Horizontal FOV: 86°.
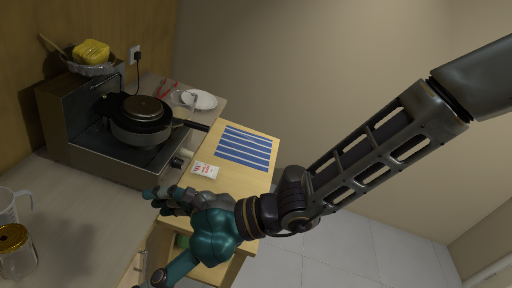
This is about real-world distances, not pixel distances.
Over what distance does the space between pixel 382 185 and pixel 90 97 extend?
2.11 meters

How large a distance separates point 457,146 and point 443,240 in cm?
103.3

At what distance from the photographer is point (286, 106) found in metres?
1.99

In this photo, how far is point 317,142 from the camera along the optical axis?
6.941 ft

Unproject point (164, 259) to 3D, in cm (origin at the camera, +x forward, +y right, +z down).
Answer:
(111.0, -36.7, 46.3)

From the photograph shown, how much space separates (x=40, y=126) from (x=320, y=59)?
1.48 meters

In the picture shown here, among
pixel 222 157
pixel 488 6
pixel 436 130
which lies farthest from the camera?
pixel 488 6

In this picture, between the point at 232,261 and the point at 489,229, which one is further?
the point at 489,229

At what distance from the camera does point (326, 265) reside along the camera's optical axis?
6.486ft

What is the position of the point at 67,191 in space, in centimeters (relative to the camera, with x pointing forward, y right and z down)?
(90.7, -61.8, 15.6)

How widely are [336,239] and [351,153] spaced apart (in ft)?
6.42

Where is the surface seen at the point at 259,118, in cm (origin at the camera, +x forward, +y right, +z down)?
(208.8, 2.6, -19.3)

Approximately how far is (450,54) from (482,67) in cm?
160.6

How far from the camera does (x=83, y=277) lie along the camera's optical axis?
735 millimetres

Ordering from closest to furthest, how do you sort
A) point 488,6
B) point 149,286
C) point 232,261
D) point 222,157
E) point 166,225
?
point 149,286 < point 166,225 < point 232,261 < point 222,157 < point 488,6

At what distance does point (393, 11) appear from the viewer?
5.033 feet

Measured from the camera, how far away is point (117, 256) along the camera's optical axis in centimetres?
80.0

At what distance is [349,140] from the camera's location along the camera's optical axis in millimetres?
459

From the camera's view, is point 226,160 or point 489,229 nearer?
point 226,160

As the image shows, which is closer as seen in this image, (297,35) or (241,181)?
(241,181)

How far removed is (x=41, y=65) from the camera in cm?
88.4

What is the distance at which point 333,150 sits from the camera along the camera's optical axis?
0.47 m

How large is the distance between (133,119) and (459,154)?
2.12m
